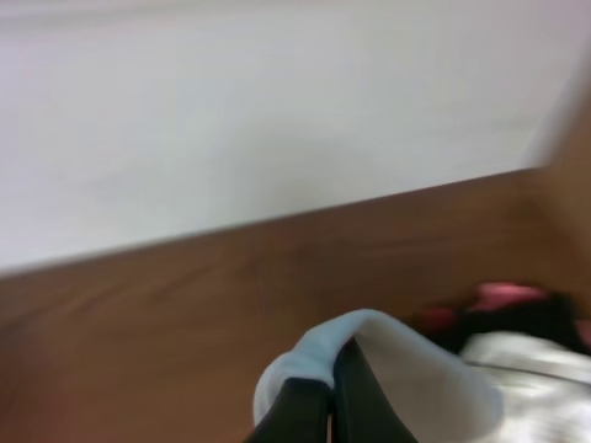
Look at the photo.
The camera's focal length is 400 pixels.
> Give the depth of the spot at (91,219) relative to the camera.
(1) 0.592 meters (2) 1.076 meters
(1) 0.592 meters
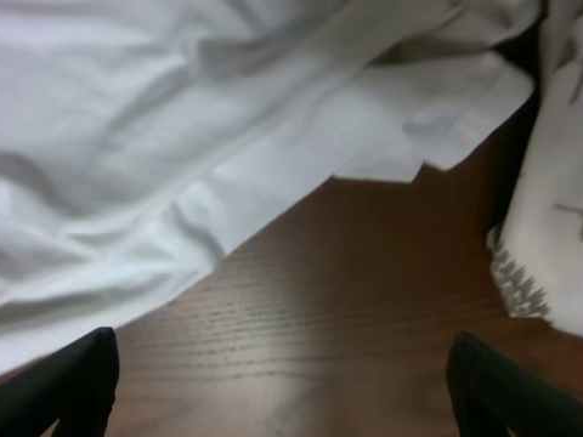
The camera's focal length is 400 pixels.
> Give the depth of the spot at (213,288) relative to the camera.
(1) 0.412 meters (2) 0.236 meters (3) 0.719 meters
(2) 0.236 meters
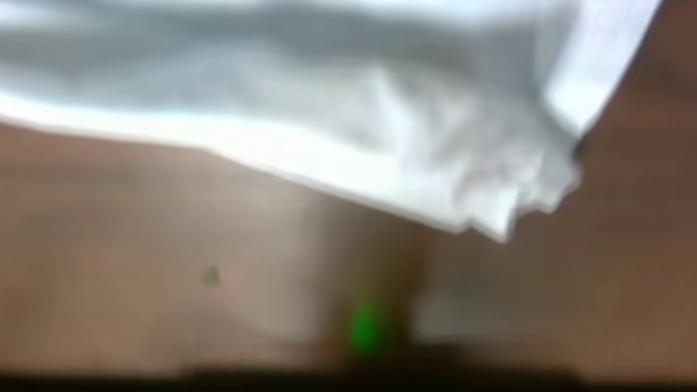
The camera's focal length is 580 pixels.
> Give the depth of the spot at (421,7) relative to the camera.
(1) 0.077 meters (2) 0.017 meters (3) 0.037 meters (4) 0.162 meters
(4) 0.162 meters
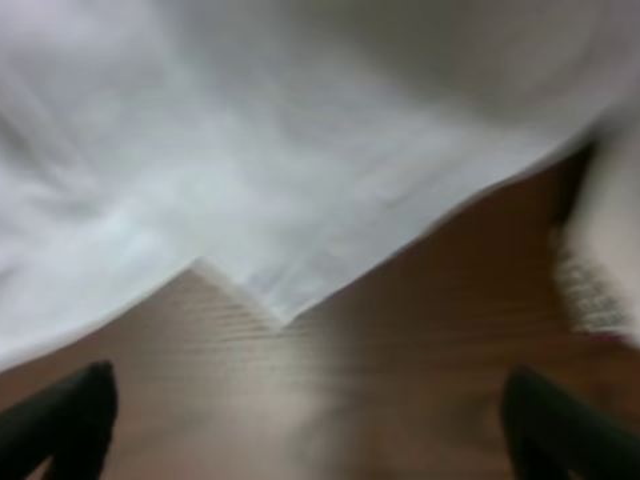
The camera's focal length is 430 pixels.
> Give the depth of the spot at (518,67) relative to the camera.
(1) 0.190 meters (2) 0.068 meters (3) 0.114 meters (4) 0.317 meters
(1) 0.190 meters
